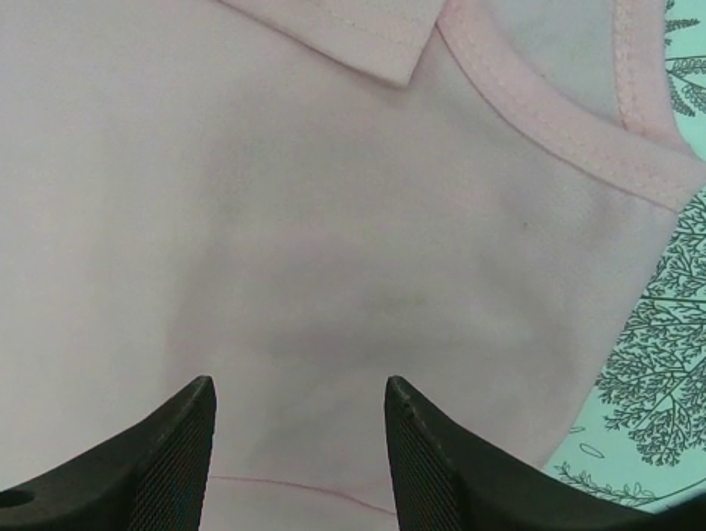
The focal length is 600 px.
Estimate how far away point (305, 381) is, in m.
0.204
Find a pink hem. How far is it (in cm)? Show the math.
Location: (638, 166)
Opposite edges: (445, 5), (682, 206)
Apparent span = √((682 − 445)² + (206 − 5)²) = 311 px
Physical span ≈ 8.8 cm
Distance = focal length × physical span / apparent span = 600 × 8.8 / 311 = 17.0 cm
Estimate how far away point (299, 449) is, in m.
0.212
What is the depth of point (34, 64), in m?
0.182
